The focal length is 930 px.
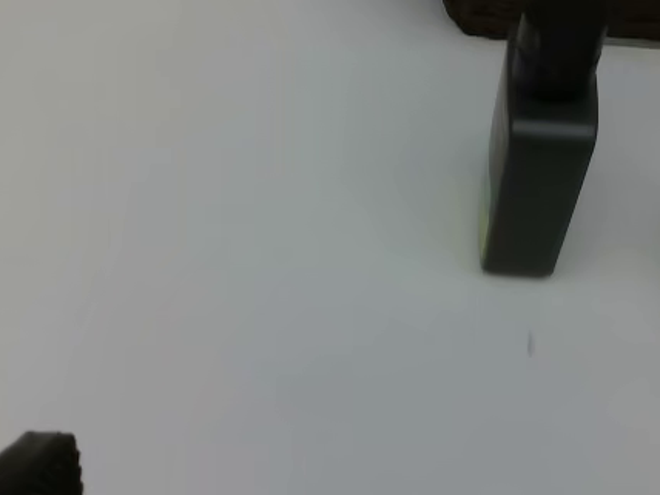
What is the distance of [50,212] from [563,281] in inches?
9.60

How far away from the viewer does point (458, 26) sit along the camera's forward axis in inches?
20.38

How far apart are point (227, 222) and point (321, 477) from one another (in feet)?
0.437

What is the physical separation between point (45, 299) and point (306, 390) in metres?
0.125

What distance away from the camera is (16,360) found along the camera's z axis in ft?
1.337

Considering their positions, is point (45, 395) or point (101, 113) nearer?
point (45, 395)

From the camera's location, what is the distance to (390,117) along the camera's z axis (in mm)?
486

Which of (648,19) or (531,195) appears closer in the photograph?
(531,195)

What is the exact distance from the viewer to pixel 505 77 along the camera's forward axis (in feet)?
1.217

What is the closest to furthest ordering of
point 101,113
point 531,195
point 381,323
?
point 531,195 → point 381,323 → point 101,113

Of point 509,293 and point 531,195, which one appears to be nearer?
point 531,195

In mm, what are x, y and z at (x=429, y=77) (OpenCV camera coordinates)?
(54, -92, 502)

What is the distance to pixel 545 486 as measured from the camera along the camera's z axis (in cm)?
37.6

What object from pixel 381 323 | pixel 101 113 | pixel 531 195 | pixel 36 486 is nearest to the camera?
pixel 36 486

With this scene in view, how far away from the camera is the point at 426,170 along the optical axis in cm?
46.7

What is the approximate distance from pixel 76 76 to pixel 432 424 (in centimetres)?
26.5

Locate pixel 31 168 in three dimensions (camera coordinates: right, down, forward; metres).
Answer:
(-0.146, -0.039, 0.466)

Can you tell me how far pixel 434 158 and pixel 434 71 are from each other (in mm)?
60

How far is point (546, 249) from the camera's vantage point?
15.89 inches

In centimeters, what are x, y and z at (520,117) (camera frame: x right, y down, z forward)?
(7.2, -4.9, 35.0)

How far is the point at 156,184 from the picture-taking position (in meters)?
0.461

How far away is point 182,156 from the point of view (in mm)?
471

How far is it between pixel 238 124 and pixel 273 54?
53 millimetres
